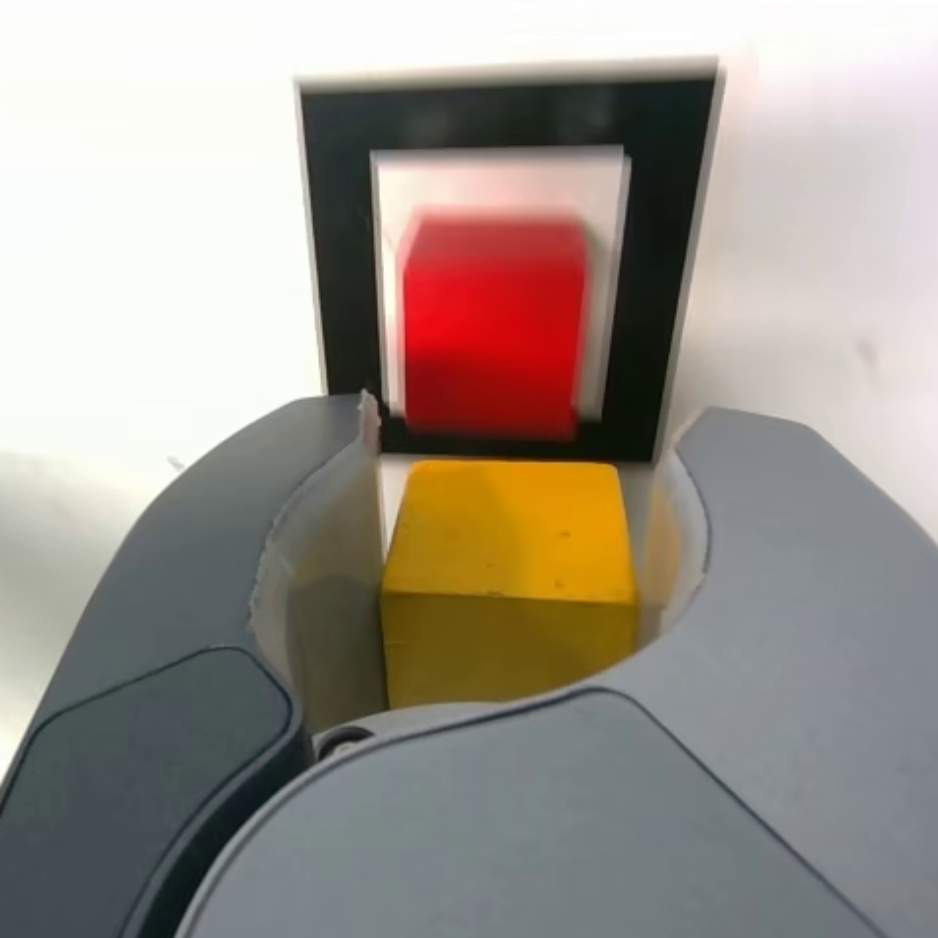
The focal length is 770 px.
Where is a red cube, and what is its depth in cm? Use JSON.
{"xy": [496, 286], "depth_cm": 16.4}
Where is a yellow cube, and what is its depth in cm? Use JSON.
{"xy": [510, 579], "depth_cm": 12.0}
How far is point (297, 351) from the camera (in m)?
0.222
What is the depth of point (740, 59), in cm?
16.7
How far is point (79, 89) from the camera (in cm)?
19.1
